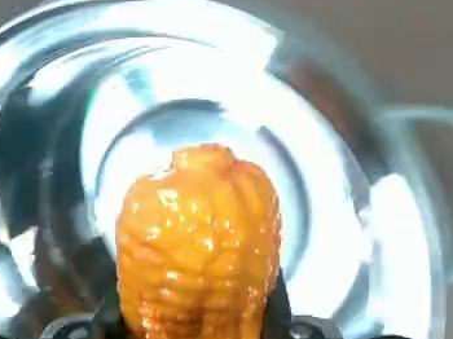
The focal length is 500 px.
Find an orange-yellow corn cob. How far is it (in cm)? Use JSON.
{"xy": [197, 247], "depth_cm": 11.1}
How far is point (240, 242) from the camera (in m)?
0.113
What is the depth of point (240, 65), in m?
0.158
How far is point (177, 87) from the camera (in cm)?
22.5
